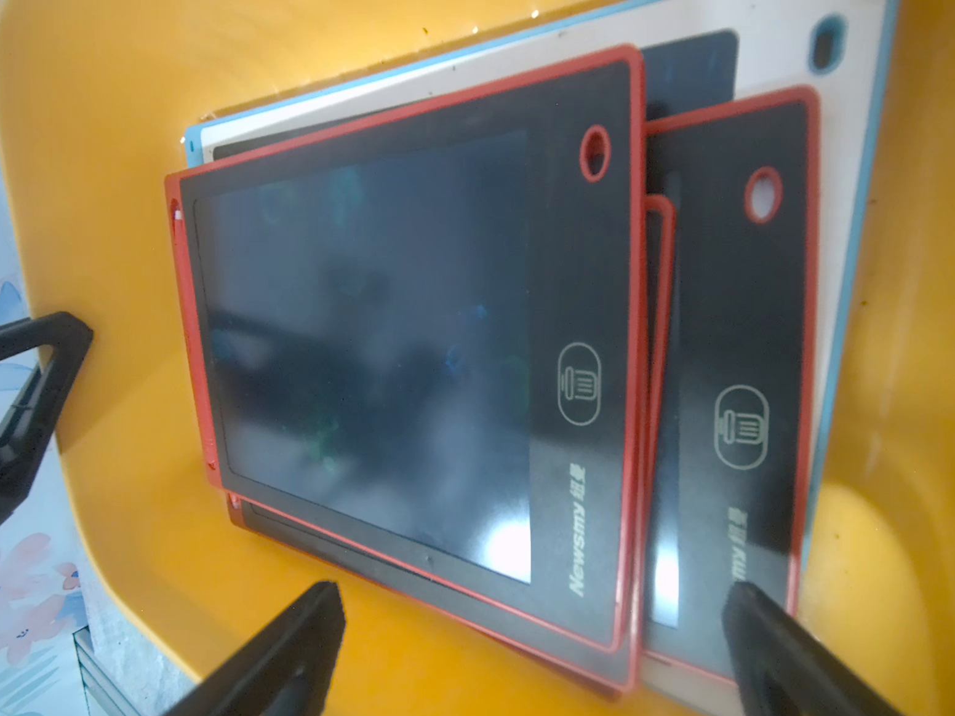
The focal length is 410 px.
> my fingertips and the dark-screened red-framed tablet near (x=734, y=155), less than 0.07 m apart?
no
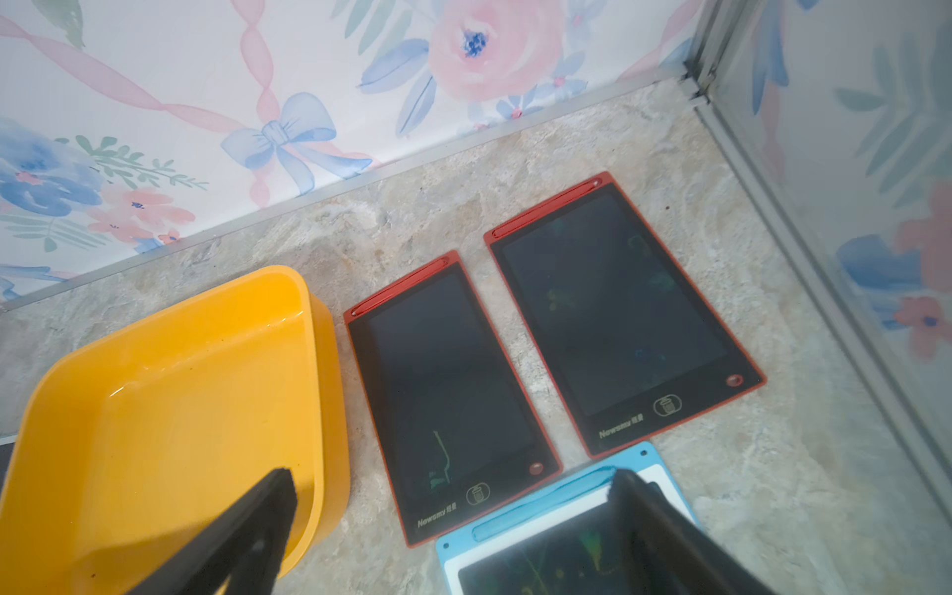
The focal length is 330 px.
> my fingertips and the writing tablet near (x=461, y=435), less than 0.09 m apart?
no
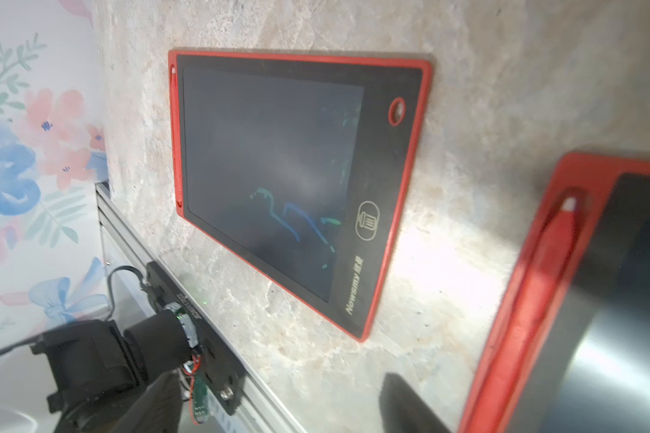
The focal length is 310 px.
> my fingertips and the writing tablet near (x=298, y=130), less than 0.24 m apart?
yes
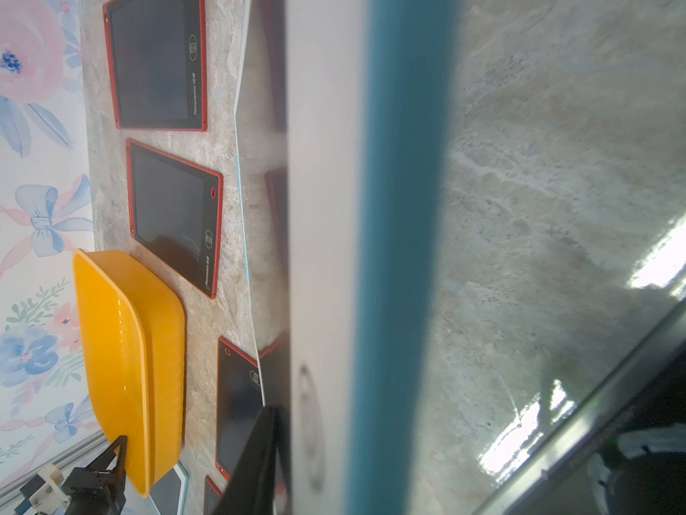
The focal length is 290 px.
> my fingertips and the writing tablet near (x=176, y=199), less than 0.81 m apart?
yes
